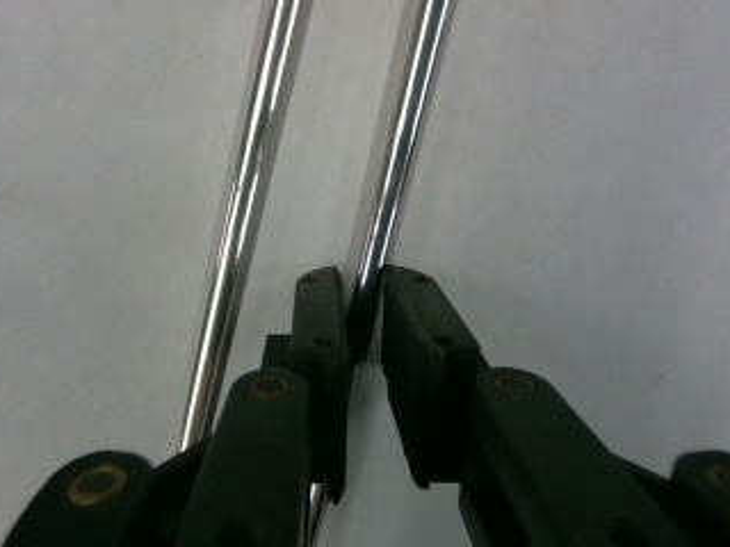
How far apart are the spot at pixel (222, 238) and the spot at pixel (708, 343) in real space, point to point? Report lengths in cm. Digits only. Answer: 11.1
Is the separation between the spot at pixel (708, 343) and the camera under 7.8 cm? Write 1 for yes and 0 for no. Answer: 0
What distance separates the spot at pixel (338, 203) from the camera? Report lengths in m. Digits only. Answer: 0.109
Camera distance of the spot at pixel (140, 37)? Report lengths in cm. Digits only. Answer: 10.3
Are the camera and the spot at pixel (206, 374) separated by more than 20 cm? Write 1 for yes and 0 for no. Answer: 0
